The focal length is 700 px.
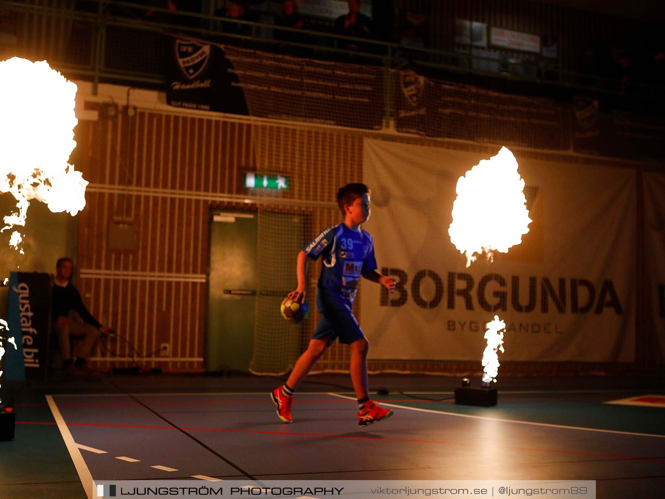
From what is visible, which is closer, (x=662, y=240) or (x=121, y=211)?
(x=121, y=211)

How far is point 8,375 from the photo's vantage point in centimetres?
951

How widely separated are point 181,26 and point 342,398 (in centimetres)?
732

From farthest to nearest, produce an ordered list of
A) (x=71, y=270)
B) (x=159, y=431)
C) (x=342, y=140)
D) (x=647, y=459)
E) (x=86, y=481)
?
(x=342, y=140) → (x=71, y=270) → (x=159, y=431) → (x=647, y=459) → (x=86, y=481)

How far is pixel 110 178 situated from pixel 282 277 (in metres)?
3.42

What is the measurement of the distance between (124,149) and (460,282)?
6.62m

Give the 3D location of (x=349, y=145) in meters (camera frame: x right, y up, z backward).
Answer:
(0.32, 1.98, -13.39)

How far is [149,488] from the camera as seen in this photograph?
140 inches

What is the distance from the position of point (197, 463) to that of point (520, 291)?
34.9ft

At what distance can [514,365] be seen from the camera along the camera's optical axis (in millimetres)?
13710

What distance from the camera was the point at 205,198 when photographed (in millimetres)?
12515

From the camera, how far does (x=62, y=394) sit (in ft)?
27.4

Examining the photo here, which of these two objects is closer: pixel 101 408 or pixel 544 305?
pixel 101 408

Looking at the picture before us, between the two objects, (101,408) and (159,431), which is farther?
(101,408)

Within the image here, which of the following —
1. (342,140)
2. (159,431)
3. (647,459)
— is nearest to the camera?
(647,459)

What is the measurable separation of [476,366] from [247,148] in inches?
236

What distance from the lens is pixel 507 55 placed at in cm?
1637

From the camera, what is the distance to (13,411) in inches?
201

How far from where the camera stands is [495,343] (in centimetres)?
880

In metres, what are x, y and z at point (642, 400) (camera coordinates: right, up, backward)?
(4.02, -1.96, -9.05)

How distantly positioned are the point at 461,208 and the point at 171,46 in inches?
241

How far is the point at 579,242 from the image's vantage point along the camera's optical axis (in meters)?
14.4

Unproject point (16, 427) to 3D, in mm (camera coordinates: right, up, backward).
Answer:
(-2509, -1411, -5641)
